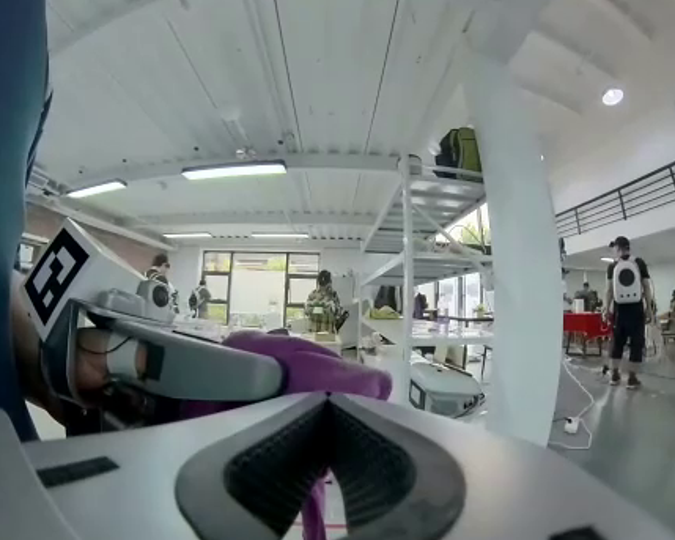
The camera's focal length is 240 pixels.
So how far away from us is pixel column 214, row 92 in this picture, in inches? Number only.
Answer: 63.2
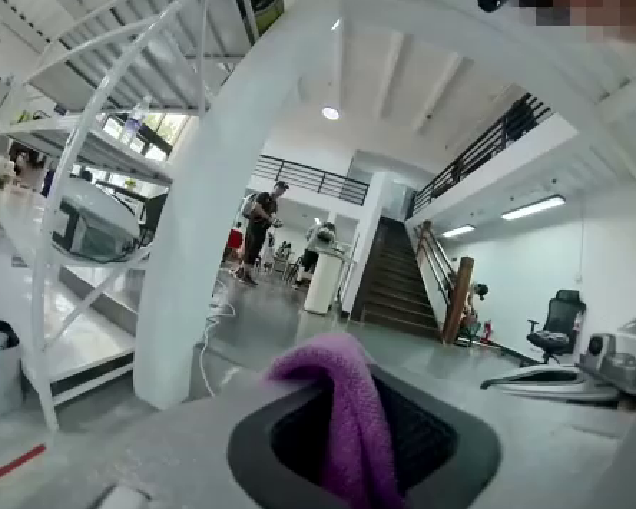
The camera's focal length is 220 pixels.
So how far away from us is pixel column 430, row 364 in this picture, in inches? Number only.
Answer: 60.9
